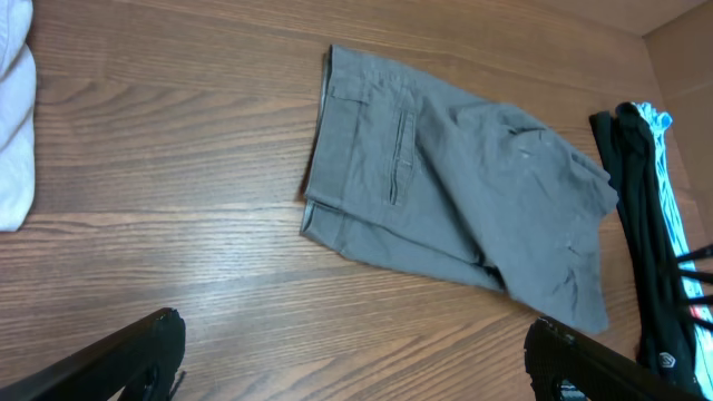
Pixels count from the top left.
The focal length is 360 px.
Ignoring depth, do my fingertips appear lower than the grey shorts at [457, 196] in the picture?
Yes.
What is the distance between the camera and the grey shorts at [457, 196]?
468 millimeters.
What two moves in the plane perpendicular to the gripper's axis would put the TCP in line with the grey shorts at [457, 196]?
Right: 129 millimeters; down: 128 millimeters.
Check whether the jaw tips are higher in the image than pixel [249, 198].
No.
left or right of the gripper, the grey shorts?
Right.
